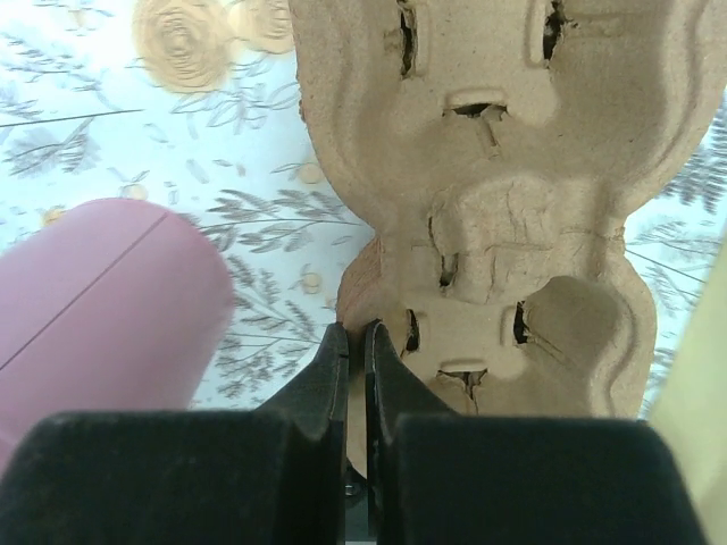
Question: Determine the distance from pixel column 103, row 75 to pixel column 230, row 76.
A) 3.0 centimeters
B) 10.7 centimeters
C) 5.6 centimeters
D) 20.3 centimeters
Answer: C

Question: How far back from the lens is pixel column 230, row 76?
A) 5.2 centimeters
B) 19.5 centimeters
C) 10.1 centimeters
Answer: B

Question: Which lies at the greater depth: pixel column 378, row 119 or pixel column 103, row 75?
A) pixel column 103, row 75
B) pixel column 378, row 119
Answer: A

Question: what is distance of pixel column 533, row 190 to the camera
A) 11.8 centimeters
B) 31.3 centimeters
C) 19.2 centimeters
D) 7.2 centimeters
Answer: A

Question: depth from camera for pixel column 644, row 106
A) 11.3 centimeters
B) 7.3 centimeters
Answer: A

